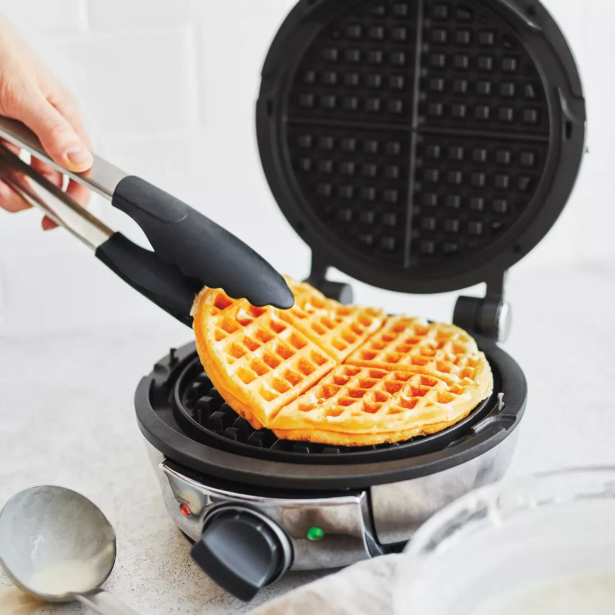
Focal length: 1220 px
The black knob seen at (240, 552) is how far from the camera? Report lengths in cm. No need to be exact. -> Somewhere near 62 cm.
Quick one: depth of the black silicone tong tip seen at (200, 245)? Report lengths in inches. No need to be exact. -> Roughly 27 in from the viewpoint.
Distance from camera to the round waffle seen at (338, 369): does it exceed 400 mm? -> Yep
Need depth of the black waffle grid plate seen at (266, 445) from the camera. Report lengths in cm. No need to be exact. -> It's roughly 68 cm from the lens.
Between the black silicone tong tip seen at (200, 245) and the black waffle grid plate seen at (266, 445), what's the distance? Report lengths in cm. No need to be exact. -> My estimate is 12 cm.
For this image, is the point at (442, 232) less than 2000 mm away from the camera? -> Yep
